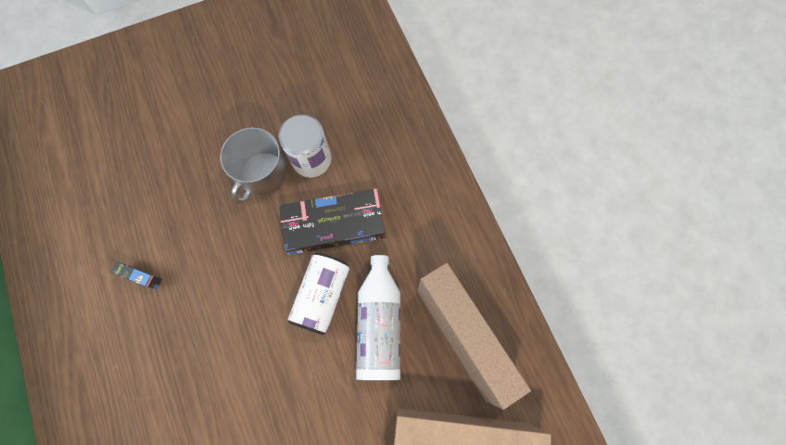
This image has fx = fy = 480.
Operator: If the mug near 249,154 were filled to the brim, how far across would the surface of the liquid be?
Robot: 9.6 cm
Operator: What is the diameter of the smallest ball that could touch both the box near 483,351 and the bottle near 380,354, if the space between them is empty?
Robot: 3.0 cm
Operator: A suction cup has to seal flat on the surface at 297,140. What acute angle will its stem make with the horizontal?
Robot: 90°
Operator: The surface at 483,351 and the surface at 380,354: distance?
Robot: 16.1 cm
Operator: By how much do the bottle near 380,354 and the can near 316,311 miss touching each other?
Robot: 2.8 cm
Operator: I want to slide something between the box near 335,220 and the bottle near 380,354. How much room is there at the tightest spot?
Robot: 3.7 cm
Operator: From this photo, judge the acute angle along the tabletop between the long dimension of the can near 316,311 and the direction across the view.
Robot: 72°
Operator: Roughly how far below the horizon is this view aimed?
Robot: 74°
